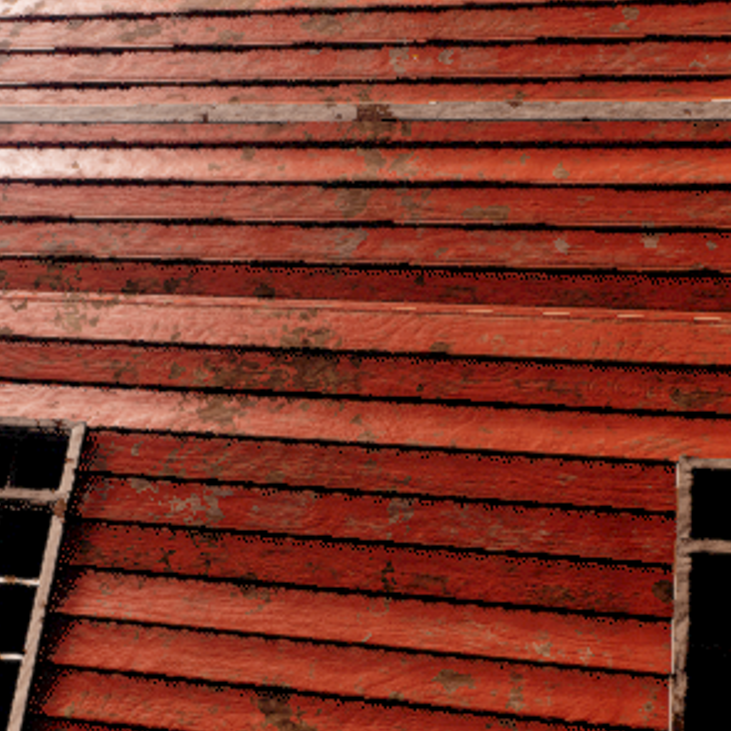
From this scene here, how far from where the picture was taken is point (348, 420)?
349 cm

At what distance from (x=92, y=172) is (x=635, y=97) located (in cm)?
264

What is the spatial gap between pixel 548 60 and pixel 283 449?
2.25m

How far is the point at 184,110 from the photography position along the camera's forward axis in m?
4.36

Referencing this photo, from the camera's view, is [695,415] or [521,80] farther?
[521,80]

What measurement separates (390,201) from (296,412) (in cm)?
111

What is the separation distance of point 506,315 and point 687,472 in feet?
3.36

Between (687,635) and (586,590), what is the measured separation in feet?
1.35

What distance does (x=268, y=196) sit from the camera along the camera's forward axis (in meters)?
4.07

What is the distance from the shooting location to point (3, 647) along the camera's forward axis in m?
3.48

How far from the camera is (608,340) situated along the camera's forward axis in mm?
3430

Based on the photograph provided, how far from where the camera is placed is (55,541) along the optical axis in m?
3.44

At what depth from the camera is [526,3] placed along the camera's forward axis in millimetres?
4273

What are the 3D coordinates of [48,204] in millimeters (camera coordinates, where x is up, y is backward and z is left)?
(745, -4281, 1569)

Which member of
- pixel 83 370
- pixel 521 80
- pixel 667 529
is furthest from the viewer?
pixel 521 80

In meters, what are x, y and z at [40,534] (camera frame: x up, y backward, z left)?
(-0.81, -3.70, 1.52)

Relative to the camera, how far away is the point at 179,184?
4200 millimetres

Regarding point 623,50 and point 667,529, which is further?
point 623,50

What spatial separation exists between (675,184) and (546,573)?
1845mm

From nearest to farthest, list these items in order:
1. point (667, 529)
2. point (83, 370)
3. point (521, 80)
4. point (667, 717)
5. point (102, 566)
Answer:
1. point (667, 717)
2. point (667, 529)
3. point (102, 566)
4. point (83, 370)
5. point (521, 80)

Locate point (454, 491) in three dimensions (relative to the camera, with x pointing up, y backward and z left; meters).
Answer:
(-0.54, -3.26, -0.38)

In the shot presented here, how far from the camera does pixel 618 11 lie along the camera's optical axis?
417 centimetres

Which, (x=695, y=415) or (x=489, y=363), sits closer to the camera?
(x=695, y=415)
